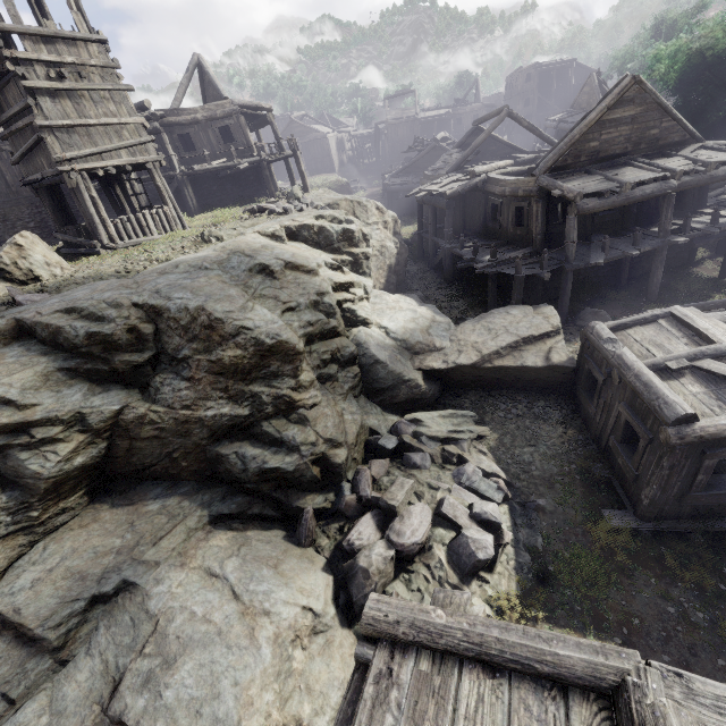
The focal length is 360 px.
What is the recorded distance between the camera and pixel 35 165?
13.3 meters

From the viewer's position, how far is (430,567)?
7793 millimetres

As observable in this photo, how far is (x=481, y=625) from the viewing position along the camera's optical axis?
11.2 feet

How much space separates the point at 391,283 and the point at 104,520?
16378mm

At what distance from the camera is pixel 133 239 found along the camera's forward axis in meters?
14.1

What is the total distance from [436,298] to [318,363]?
1165cm

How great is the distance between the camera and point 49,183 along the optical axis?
13383 mm

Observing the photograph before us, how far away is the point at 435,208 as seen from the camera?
22141 millimetres

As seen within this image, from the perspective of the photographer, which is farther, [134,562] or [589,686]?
[134,562]

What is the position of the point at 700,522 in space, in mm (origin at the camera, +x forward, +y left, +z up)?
(8172, -7597, -3588)

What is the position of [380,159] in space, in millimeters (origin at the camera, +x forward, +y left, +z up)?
(66125, -3203, 37092)

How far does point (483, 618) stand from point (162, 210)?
17.3m

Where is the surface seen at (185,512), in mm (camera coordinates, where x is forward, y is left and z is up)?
(8500, 4157, -3493)

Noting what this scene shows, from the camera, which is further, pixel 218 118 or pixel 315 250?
pixel 218 118

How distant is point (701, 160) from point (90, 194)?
79.7 ft

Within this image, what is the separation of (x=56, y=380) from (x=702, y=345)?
591 inches

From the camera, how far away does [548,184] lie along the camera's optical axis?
15.4 meters

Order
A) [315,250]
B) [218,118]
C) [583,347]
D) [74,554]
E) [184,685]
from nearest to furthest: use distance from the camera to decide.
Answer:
[184,685], [74,554], [583,347], [315,250], [218,118]

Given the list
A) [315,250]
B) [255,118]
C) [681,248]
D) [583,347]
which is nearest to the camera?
[583,347]

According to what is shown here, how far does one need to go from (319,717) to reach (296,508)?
391 cm

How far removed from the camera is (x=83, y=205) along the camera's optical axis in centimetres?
1302

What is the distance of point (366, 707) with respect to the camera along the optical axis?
3.29 metres

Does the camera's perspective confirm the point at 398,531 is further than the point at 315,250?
No
